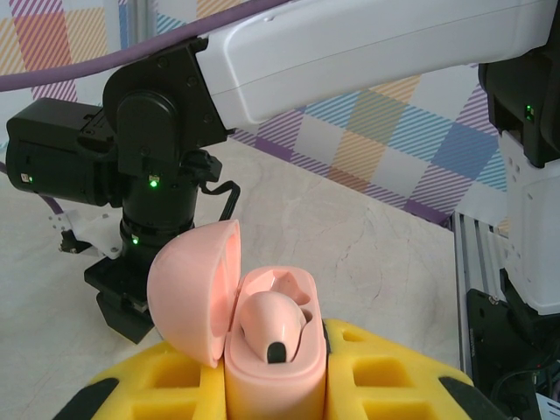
1. How wide is the pale pink earbud at x=273, y=321, so I know how far to open the claw (centimetres)? Leave out the unit.
1.3
2. Can you tell how far the pale pink charging case at x=197, y=295 is from the camera (centimetres)? Leave out the unit.
6.6
